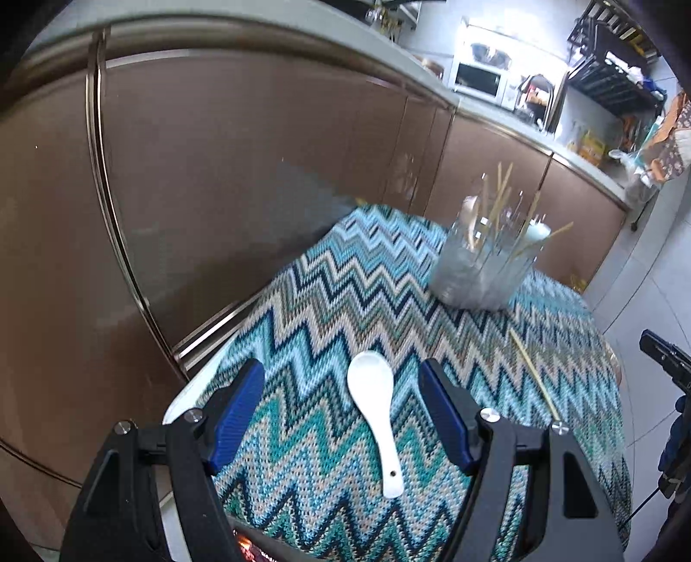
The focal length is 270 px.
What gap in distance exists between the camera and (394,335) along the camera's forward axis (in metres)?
0.293

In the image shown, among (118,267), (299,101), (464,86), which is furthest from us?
(464,86)

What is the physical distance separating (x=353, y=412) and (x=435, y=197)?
1.145 m

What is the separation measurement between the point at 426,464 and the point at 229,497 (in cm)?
16.5

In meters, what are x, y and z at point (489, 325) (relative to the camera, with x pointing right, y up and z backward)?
(0.208, -0.048, -0.329)

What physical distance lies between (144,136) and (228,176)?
0.105 m

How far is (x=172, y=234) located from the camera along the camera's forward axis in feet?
0.693

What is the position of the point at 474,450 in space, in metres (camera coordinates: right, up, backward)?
(0.039, -0.046, -0.060)

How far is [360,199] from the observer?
52.8cm

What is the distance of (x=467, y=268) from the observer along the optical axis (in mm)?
301

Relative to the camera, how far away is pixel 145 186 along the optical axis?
0.528 feet

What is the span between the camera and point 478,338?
1.012ft

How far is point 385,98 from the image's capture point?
1.292 ft

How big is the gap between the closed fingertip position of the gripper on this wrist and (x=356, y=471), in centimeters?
12.0

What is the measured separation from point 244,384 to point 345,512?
0.152 metres

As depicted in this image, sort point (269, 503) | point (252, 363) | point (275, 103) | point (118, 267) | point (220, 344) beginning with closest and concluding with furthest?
point (252, 363) < point (269, 503) < point (118, 267) < point (275, 103) < point (220, 344)

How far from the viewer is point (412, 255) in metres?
0.429

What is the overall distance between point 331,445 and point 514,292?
32.1cm

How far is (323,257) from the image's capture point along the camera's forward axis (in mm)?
378

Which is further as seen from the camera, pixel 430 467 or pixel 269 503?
pixel 430 467

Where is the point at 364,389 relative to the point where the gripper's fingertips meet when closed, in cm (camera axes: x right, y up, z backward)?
(2.1, -5.3, -9.6)

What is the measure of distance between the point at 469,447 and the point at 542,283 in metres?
0.559

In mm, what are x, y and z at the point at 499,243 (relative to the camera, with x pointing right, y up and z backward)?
(187, 57, -272)

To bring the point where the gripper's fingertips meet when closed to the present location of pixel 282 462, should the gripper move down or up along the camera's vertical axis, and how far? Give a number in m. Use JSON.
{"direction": "down", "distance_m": 0.100}

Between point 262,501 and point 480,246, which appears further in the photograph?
point 480,246

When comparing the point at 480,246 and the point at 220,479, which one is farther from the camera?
the point at 480,246

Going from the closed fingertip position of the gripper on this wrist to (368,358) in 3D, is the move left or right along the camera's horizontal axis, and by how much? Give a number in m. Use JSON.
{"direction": "right", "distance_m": 0.026}
